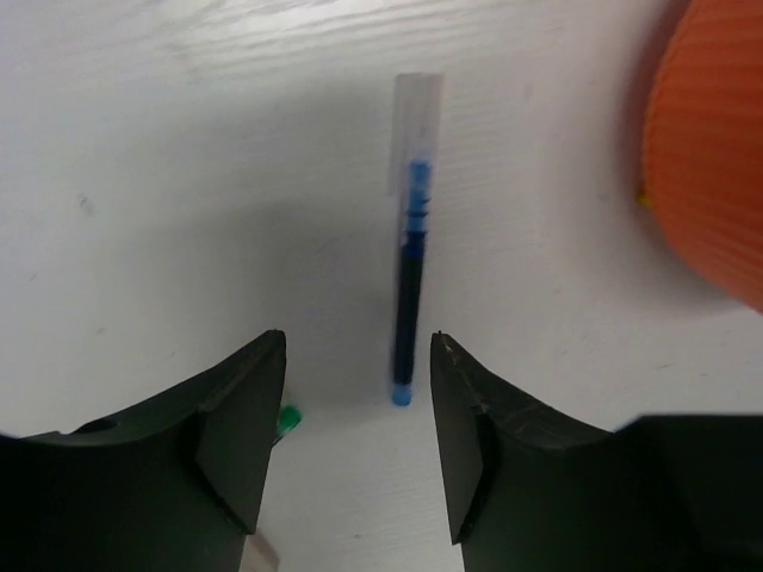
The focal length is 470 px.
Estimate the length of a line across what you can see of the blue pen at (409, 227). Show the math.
Actual size ≈ 14.2 cm
Edges: (399, 405), (419, 75)
Apparent size = sqrt((419 - 399)^2 + (405 - 75)^2) = 331 px
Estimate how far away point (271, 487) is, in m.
0.242
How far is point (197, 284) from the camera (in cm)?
18.8
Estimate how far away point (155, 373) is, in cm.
20.5
